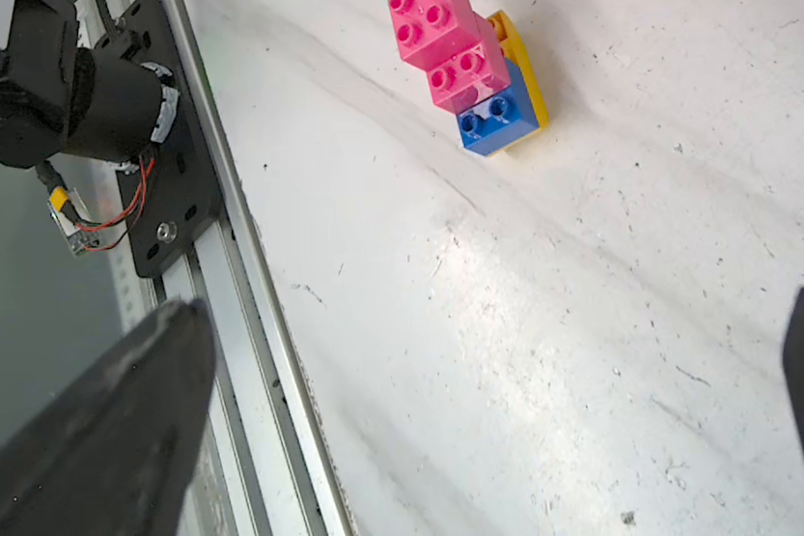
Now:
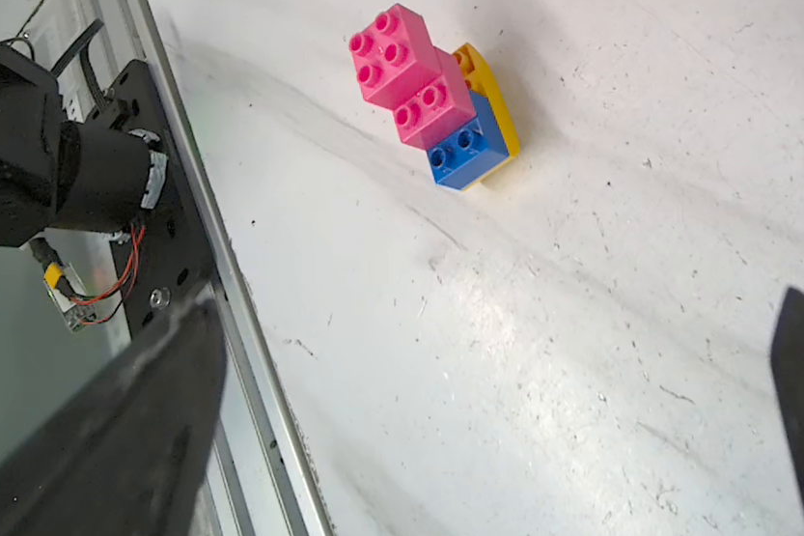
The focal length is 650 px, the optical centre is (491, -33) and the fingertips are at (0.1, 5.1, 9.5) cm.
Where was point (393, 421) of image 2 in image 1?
[401, 374]
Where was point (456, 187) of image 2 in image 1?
[480, 153]
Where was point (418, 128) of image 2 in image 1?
[452, 92]
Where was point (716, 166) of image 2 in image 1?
[749, 158]
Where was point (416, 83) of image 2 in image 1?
[454, 47]
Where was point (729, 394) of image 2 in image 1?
[746, 381]
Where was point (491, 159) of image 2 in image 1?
[521, 129]
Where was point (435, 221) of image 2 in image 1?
[455, 184]
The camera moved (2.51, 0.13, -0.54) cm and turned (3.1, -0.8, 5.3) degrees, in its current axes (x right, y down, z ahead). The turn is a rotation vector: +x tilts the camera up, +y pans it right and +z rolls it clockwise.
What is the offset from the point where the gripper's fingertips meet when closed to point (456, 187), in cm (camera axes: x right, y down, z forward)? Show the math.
In image 1: (480, 153)
Lens distortion: small
Without the rotation = (480, 153) rotated by (-3.1, 0.8, -5.3) degrees = (508, 191)
Shift in x = 508 - 456 = 52 px
Pixels from centre = 508 - 491 = 17 px
Depth = (focal length * move right - pixels from centre * move ahead) / shift = (650 * 2.51 - 17 * (-0.54)) / 52 = (1631.5 - (-9.18)) / 52 = 1640.68 / 52 = 31.6 cm
Right of the camera ≈ -1.7 cm
Down from the camera ≈ 10.0 cm
From the fingertips = (right, down, depth) - fingertips = (-1.7, 10.0, 31.6) - (0.1, 5.1, 9.5) = (-1.8, 4.9, 22.1) cm
If I closed now, would that point be between the fingertips? no
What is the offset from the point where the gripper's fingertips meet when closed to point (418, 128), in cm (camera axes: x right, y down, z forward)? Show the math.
In image 1: (452, 92)
Lens distortion: small
Without the rotation = (452, 92) rotated by (-3.1, 0.8, -5.3) degrees = (474, 131)
Shift in x = 474 - 418 = 56 px
Pixels from centre = 474 - 491 = -17 px
Depth = (focal length * move right - pixels from centre * move ahead) / shift = (650 * 2.51 - (-17) * (-0.54)) / 56 = (1631.5 - 9.18) / 56 = 1622.32 / 56 = 29.0 cm
Right of the camera ≈ -3.3 cm
Down from the camera ≈ 6.7 cm
From the fingertips = (right, down, depth) - fingertips = (-3.3, 6.7, 29.0) - (0.1, 5.1, 9.5) = (-3.4, 1.6, 19.5) cm
If I closed now, would that point be between the fingertips? no
